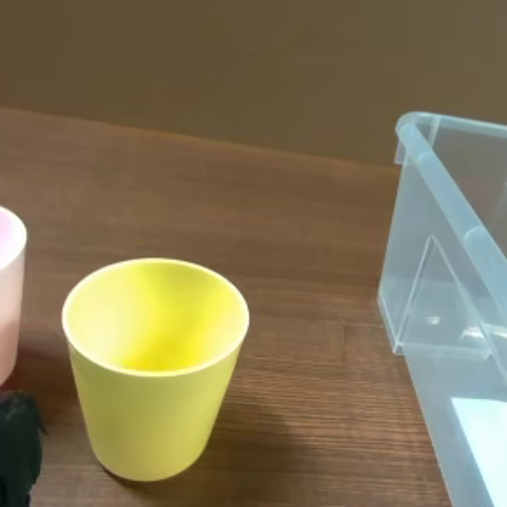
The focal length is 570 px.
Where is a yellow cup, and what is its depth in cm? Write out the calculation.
Position in the image: (152, 312)
Edges: (143, 259), (187, 467)
Apparent span = √((187 - 143)² + (467 - 259)²) = 213 px
Actual span ≈ 9.9 cm
Depth = focal length × actual span / apparent span = 570 × 9.9 / 213 = 26.5 cm
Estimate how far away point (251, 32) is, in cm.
55.3
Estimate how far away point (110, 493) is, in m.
0.252
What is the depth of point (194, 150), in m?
0.575
